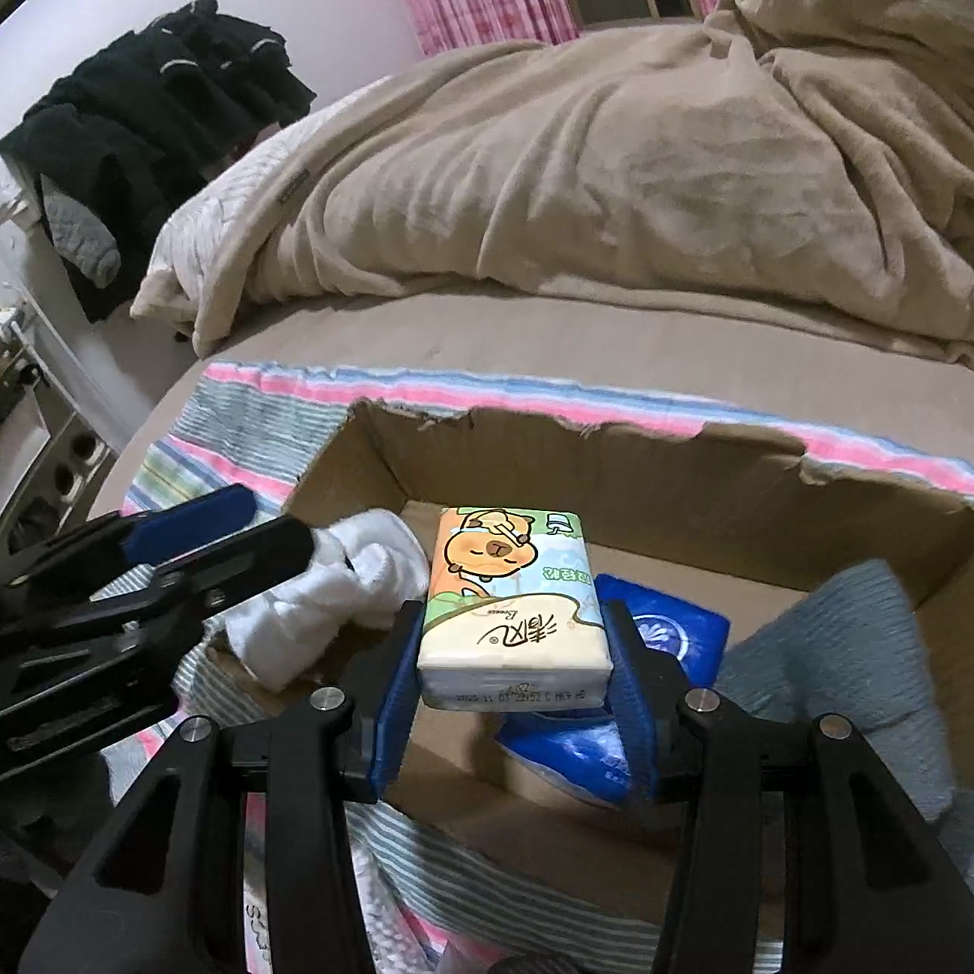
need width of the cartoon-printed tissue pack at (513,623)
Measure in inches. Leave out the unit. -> 1.7
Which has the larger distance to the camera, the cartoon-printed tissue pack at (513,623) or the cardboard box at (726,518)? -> cardboard box
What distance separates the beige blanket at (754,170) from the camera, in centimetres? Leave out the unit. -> 22.8
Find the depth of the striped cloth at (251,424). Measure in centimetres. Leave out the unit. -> 32.6
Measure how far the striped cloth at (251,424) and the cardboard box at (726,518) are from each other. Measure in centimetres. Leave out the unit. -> 34.2
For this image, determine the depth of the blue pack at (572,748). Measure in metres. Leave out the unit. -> 0.128
